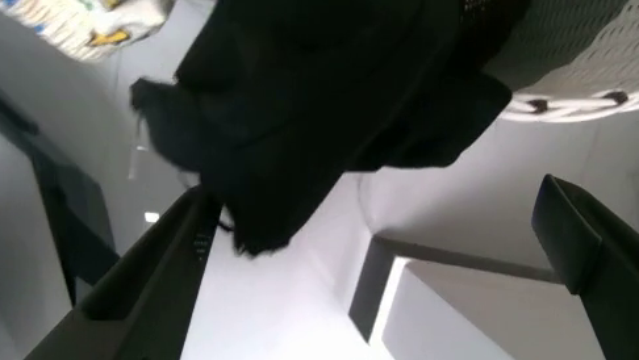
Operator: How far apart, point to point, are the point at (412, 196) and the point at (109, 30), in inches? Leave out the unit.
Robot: 22.1
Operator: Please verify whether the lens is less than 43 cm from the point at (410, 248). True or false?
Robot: False.
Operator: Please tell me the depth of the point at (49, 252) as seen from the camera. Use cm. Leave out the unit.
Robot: 36.3
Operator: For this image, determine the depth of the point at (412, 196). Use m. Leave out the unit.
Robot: 0.706
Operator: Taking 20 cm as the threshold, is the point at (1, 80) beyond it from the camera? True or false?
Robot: True.
